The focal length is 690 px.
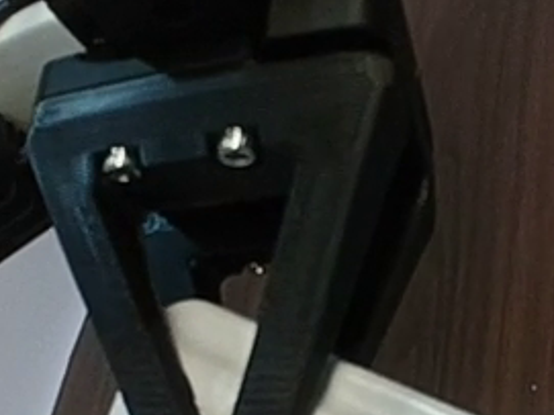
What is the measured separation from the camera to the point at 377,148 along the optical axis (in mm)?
105

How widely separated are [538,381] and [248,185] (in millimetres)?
242

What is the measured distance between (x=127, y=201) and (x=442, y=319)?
0.279 meters

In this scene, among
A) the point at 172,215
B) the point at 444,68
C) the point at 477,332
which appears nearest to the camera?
the point at 172,215

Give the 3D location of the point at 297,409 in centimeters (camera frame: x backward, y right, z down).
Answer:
(-10.4, 0.3, 3.1)

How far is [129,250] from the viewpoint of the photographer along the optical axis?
0.391ft

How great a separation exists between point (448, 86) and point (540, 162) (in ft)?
0.412

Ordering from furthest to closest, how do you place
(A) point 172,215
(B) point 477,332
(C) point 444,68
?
(C) point 444,68 → (B) point 477,332 → (A) point 172,215

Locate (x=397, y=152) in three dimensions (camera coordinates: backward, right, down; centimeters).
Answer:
(-10.9, 1.9, -0.9)

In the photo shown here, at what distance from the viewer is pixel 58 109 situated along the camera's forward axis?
12.2 centimetres

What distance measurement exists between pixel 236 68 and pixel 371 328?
5.8cm

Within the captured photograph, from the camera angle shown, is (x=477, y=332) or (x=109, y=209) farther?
(x=477, y=332)

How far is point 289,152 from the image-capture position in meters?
0.109

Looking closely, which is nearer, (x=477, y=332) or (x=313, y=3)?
(x=313, y=3)

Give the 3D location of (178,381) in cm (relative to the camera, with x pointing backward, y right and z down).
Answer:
(-11.3, -1.7, 2.8)

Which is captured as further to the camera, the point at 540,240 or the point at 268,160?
the point at 540,240

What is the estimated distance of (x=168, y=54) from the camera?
117 millimetres

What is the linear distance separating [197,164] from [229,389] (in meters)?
0.038

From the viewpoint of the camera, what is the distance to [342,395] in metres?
0.109

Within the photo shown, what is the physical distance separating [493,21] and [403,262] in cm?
41.2

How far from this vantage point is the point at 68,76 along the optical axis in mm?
124

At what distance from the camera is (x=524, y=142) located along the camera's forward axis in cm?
40.3

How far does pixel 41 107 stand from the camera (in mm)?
124
